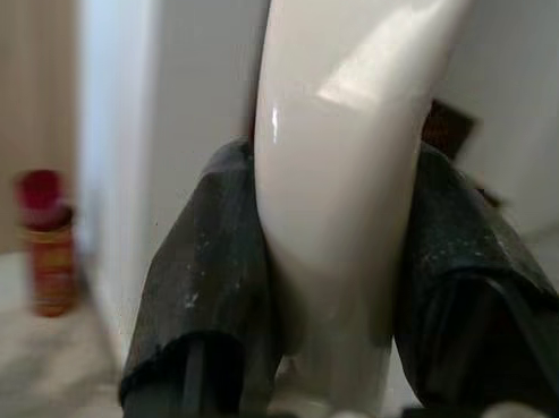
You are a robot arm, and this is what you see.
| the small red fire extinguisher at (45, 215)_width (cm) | 8.5 |
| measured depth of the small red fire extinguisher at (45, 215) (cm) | 82.8 |
